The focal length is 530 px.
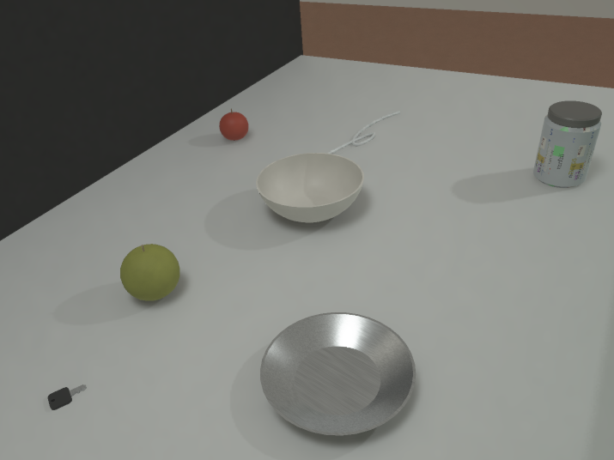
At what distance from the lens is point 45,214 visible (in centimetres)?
93.9

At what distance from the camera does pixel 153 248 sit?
0.71 metres

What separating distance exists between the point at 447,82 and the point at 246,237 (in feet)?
2.47

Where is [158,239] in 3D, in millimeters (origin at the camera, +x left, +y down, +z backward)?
(241, 15, -855)

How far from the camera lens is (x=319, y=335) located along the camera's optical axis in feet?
2.12

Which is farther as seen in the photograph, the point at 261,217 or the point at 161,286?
the point at 261,217

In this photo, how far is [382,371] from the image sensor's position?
60.3 cm

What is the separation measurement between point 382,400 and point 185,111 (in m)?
0.86

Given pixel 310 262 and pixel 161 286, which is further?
pixel 310 262

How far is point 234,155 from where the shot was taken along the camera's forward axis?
1078mm

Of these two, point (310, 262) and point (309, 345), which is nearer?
point (309, 345)

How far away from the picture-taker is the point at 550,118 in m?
0.86

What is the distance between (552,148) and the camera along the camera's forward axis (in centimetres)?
87.0

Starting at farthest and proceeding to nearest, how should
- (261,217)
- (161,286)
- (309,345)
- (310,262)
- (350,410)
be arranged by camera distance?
(261,217)
(310,262)
(161,286)
(309,345)
(350,410)

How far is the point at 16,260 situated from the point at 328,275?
498 millimetres

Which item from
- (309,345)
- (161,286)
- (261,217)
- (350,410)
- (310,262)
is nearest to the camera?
(350,410)

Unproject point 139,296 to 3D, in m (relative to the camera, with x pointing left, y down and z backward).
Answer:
(0.224, 0.089, -0.703)

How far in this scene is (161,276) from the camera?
2.283 feet

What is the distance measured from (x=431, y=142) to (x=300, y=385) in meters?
0.64

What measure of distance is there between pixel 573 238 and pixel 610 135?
1.232 ft

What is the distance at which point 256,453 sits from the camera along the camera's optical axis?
1.754 feet

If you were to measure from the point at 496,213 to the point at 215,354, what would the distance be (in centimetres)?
49.8

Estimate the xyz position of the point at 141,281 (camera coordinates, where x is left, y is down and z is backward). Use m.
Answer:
(0.217, 0.068, -0.689)
